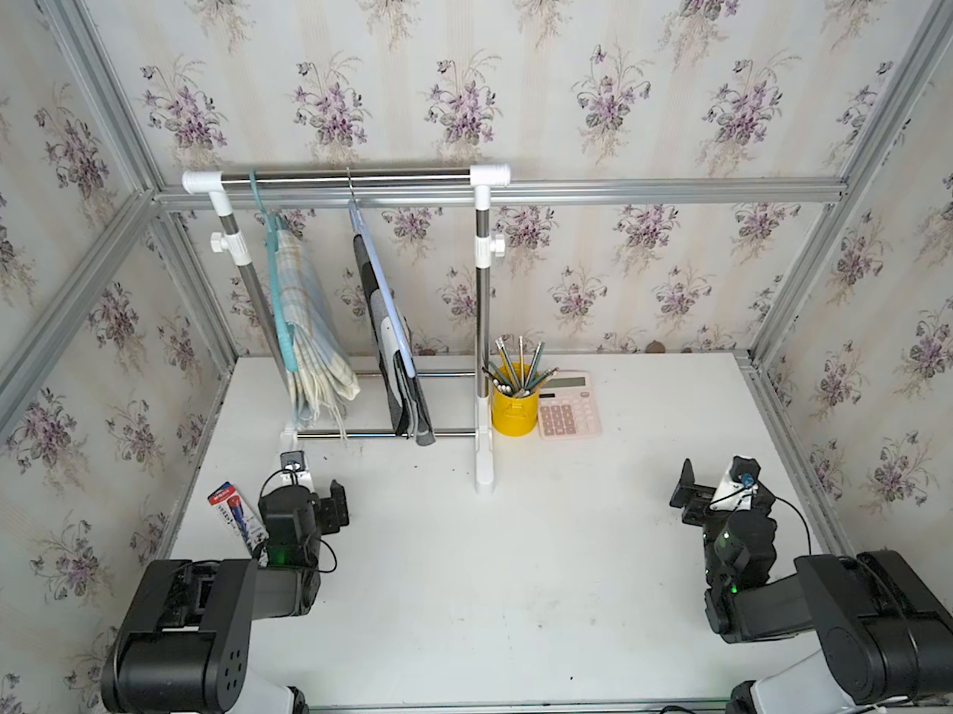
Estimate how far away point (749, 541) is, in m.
0.689
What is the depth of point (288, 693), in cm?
64.7
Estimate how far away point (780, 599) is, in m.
0.607
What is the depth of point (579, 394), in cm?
113.4
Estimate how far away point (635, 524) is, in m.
1.003
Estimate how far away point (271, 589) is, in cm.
60.9
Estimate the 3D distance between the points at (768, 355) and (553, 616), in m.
0.792
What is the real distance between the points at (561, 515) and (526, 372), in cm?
27.7
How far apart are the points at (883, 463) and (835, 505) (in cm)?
14.3
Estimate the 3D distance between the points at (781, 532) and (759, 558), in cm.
34.6
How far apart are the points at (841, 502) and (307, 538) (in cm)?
95.0
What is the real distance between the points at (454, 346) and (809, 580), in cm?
88.3
